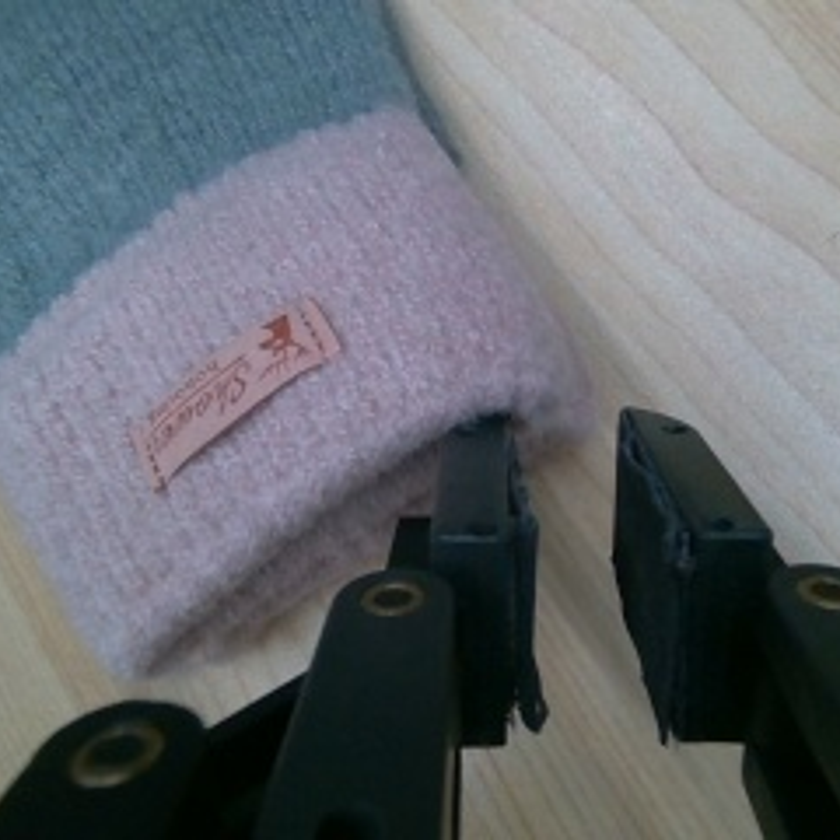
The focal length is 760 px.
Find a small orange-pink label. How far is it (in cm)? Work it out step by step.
Position in the image: (285, 344)
Opposite edges: (140, 456), (324, 316)
Span in pixels = √((324 − 140)² + (456 − 316)²) = 231 px
Real span ≈ 3.6 cm
Depth = focal length × real span / span in pixels = 760 × 3.6 / 231 = 11.8 cm
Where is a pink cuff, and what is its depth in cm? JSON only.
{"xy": [344, 222], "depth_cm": 12.5}
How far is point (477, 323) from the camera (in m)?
0.100
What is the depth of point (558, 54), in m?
0.147
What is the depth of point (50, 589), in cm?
13.3
